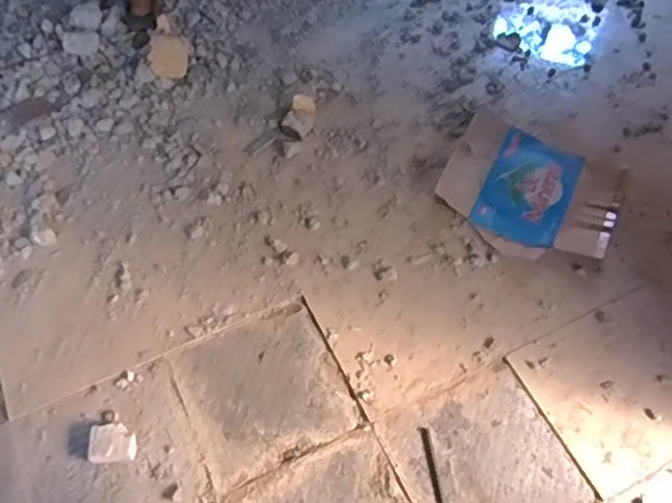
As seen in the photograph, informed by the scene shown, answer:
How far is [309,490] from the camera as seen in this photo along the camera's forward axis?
1367 mm

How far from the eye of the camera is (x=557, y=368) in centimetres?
148.5

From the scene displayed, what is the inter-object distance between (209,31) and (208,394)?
1.290 m

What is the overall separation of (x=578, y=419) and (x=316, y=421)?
2.040ft

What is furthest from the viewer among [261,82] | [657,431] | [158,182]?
[261,82]

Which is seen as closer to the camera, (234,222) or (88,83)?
(234,222)

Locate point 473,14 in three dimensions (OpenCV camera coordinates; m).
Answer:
(0.504, -0.868, 2.193)

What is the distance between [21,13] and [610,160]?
2.039 m

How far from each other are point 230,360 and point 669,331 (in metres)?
1.124

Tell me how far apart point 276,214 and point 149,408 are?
630 millimetres

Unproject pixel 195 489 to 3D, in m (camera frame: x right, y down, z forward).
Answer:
(-0.319, 0.542, 1.364)

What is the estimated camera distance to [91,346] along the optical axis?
1528 mm

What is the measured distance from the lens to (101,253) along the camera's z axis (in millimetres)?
1662

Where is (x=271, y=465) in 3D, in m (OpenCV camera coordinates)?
(-0.151, 0.499, 1.395)

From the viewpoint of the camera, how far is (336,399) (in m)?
1.476

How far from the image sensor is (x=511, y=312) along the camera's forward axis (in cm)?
159.7

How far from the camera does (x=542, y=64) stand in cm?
205.5

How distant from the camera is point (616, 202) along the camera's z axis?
174.7 cm

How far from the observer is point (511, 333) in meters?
1.558

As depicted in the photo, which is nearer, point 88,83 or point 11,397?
point 11,397

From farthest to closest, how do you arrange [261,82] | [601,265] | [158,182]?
[261,82] → [158,182] → [601,265]

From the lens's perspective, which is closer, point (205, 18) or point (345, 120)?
point (345, 120)

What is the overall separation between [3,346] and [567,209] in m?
1.561
